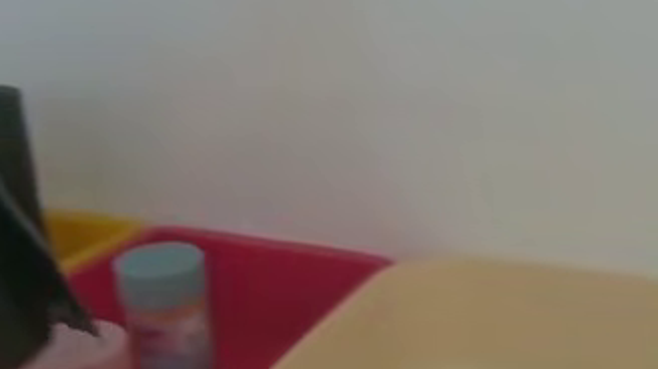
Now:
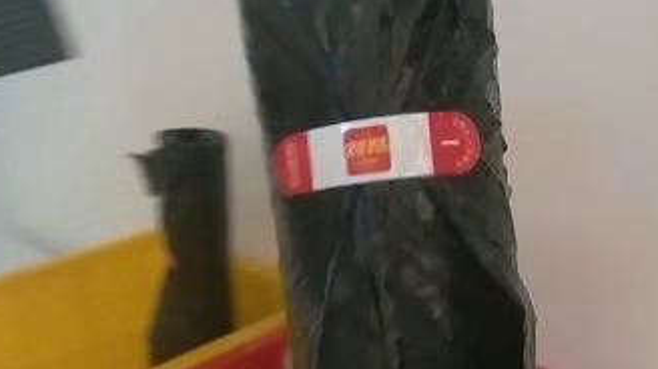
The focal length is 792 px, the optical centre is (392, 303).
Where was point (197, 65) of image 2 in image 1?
out of view
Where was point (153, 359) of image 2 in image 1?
out of view
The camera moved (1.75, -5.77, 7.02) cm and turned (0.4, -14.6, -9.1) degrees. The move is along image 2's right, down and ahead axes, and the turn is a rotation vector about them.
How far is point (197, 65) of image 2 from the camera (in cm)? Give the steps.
Match in image 1: out of view, so can't triangulate
Depth by eye ~ 51.5 cm
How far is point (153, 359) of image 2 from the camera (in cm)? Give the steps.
Match in image 1: out of view, so can't triangulate
Depth by eye ~ 48.1 cm
